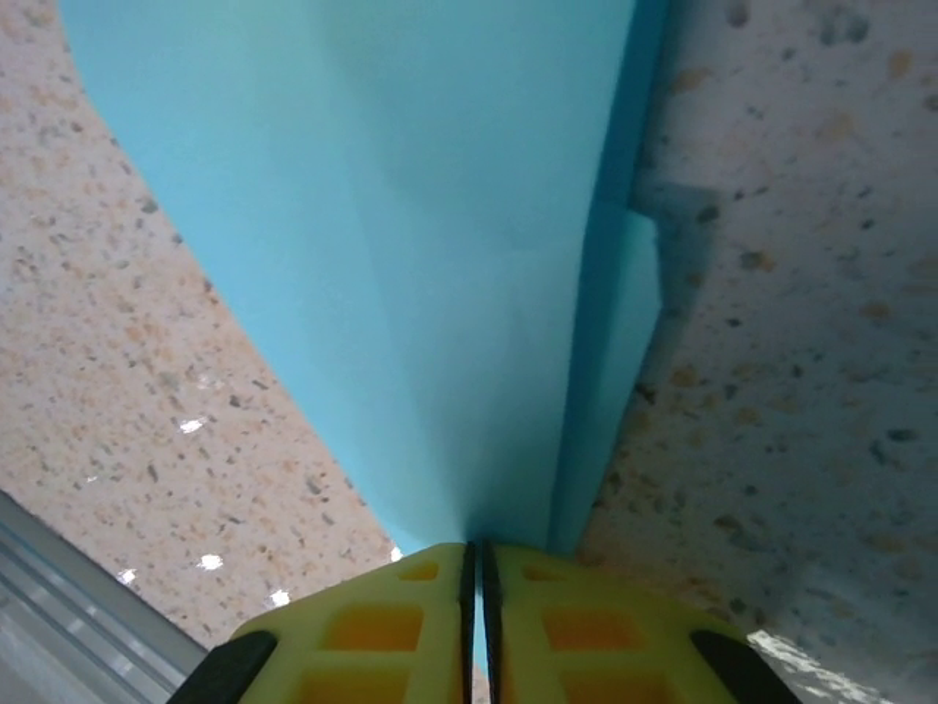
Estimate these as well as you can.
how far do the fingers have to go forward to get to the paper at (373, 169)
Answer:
Still 1.0 cm.
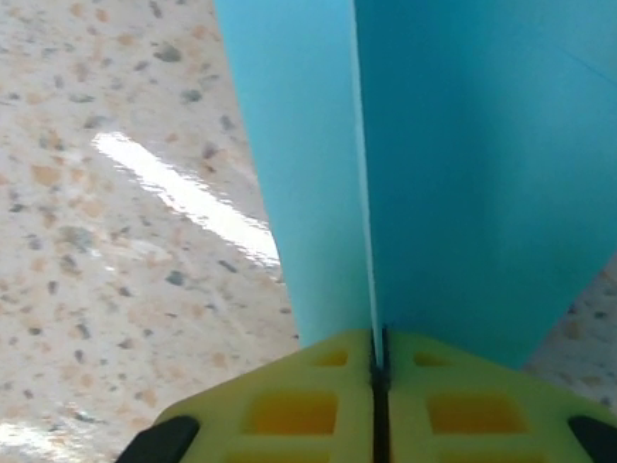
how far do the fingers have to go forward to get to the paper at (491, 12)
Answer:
Still 1.7 cm.
